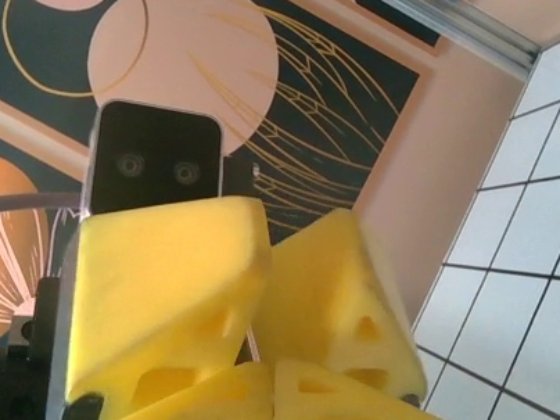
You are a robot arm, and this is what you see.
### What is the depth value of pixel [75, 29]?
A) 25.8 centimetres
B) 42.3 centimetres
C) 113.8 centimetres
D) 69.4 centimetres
D

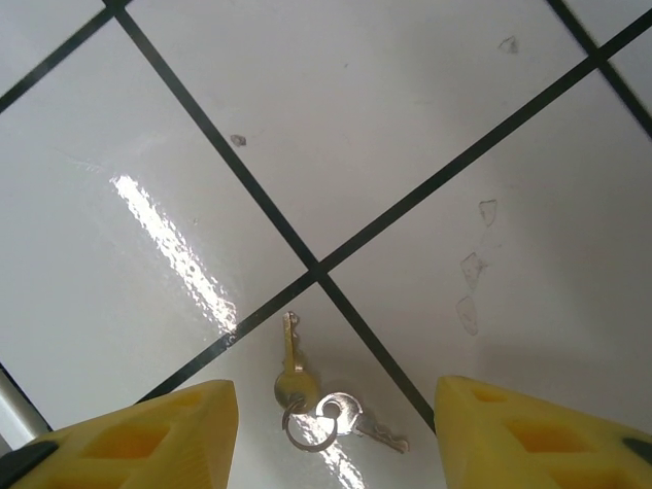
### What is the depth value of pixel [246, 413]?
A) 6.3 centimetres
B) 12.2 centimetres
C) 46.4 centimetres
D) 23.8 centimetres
B

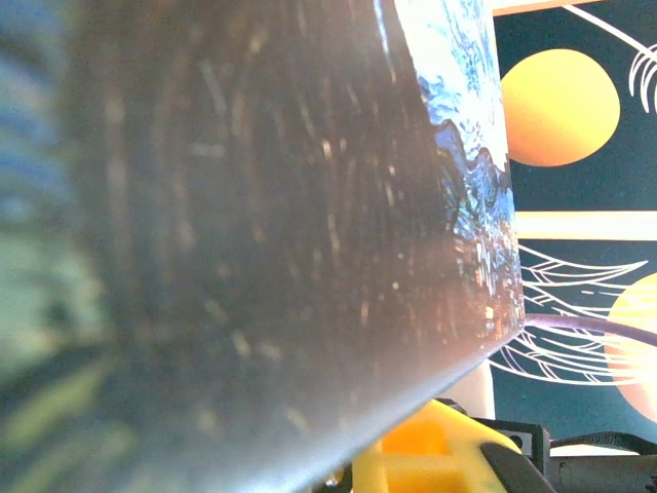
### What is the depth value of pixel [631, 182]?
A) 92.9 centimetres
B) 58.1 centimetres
B

